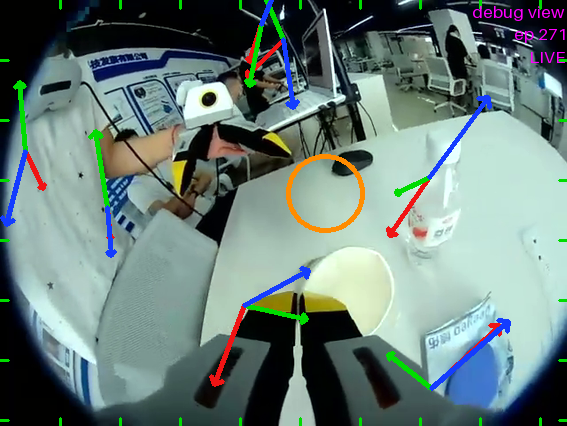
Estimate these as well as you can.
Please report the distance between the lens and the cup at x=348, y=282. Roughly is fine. 0.11 metres.
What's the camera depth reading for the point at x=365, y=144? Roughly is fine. 0.48 metres.
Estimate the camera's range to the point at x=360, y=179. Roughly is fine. 0.38 metres.
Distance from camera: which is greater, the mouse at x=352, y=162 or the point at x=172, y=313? The mouse at x=352, y=162.
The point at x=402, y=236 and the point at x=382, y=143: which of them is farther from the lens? The point at x=382, y=143.
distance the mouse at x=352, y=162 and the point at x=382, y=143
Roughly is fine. 0.15 metres.
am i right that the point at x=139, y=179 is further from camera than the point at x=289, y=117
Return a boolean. True
